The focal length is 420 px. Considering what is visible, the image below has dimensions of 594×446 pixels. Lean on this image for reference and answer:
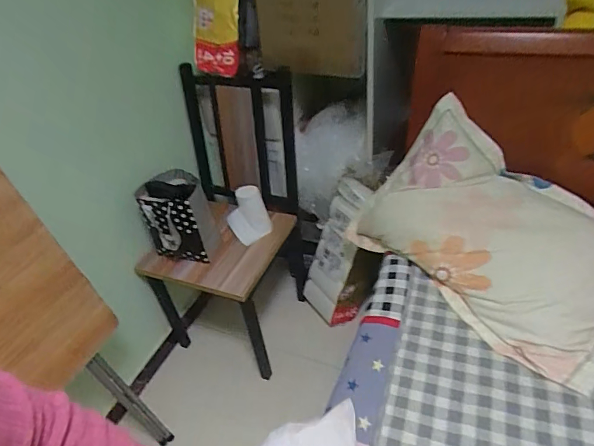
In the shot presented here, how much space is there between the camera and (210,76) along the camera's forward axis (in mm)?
1402

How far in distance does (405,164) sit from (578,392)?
656mm

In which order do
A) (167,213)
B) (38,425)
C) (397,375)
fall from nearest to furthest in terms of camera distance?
1. (38,425)
2. (397,375)
3. (167,213)

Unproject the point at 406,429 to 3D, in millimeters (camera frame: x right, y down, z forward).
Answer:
(201, 380, 774)

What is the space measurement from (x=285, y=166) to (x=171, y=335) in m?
0.768

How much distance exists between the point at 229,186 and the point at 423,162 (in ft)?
2.463

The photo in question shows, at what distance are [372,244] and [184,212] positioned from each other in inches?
21.62

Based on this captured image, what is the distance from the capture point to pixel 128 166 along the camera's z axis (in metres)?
1.401

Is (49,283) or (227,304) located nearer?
(49,283)

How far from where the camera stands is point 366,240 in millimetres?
1249

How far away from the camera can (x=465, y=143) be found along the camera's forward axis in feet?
3.566

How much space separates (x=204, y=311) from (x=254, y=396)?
39.0cm

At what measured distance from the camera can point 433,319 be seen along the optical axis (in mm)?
953

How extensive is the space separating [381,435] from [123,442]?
1.754 ft

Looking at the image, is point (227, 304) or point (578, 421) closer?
point (578, 421)

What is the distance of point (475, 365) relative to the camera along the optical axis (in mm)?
860

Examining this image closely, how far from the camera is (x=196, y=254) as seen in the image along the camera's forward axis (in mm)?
1307

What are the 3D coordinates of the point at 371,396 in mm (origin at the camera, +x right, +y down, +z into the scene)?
(148, 343, 830)

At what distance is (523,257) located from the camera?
91.7 centimetres

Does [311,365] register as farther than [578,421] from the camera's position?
Yes

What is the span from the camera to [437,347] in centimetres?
89.7

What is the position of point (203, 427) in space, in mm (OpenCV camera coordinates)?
(-379, 826, 1703)

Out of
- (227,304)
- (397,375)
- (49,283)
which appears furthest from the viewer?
(227,304)
